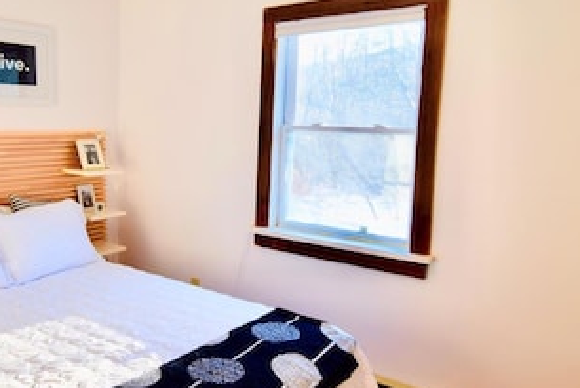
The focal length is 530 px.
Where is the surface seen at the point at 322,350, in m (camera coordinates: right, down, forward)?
(0.11, 0.61, 2.13)

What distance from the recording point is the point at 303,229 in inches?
122

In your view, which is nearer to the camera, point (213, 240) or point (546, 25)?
point (546, 25)

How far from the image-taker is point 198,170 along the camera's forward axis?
3356mm

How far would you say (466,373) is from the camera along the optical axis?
267 centimetres

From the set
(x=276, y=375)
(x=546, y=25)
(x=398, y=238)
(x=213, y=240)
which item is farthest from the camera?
(x=213, y=240)

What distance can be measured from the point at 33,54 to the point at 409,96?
2.22 m

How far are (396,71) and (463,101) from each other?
37cm

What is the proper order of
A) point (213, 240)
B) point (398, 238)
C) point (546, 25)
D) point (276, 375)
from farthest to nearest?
point (213, 240)
point (398, 238)
point (546, 25)
point (276, 375)

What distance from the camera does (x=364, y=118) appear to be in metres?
2.84

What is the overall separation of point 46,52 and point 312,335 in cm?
238

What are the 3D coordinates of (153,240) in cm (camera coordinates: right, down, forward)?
(-98, 33, 362)

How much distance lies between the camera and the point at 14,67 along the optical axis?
2.95 metres

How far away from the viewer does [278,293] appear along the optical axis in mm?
3144

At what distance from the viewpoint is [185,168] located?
134 inches

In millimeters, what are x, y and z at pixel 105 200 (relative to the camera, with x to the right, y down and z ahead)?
(-1348, 49, 3673)

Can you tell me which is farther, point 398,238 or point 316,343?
point 398,238

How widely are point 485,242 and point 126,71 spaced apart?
2517mm

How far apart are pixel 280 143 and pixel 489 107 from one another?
3.58 ft

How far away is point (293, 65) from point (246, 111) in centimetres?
38

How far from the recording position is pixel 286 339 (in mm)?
2142

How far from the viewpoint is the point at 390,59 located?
2.75 m
